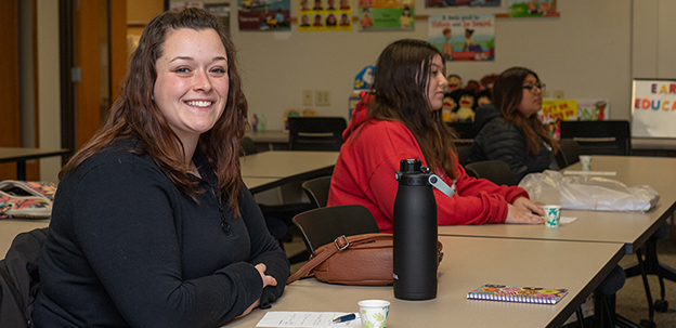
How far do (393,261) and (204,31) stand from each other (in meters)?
0.57

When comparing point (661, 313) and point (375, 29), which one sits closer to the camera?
point (661, 313)

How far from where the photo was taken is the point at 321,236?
1.82m

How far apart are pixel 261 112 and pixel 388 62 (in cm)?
434

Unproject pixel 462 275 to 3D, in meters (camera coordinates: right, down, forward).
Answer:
(0.28, 0.25, 1.54)

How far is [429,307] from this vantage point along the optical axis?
1289 mm

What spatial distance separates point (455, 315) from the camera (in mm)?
1242

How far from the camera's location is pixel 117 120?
1.29 metres

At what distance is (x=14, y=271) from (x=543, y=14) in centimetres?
526

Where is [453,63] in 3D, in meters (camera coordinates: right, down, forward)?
(1.01, -0.88, 6.04)

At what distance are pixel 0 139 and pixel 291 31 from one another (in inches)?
113

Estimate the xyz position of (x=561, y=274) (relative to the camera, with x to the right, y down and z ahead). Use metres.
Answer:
(0.50, 0.25, 1.54)

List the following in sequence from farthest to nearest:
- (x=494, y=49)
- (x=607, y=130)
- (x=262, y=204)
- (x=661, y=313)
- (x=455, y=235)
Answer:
(x=494, y=49) → (x=607, y=130) → (x=262, y=204) → (x=661, y=313) → (x=455, y=235)

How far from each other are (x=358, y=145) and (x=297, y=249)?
2.67 metres

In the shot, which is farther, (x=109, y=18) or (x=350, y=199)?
(x=109, y=18)

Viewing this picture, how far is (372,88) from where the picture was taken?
2.41m

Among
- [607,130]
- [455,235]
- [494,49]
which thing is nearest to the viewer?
[455,235]

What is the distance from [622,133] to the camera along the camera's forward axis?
493 cm

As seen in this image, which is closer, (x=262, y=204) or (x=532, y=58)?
(x=262, y=204)

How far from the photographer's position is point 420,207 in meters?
1.28

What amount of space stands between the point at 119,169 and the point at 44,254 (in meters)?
0.24

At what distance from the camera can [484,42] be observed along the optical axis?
5.92 meters

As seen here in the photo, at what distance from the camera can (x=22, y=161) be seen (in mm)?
4473
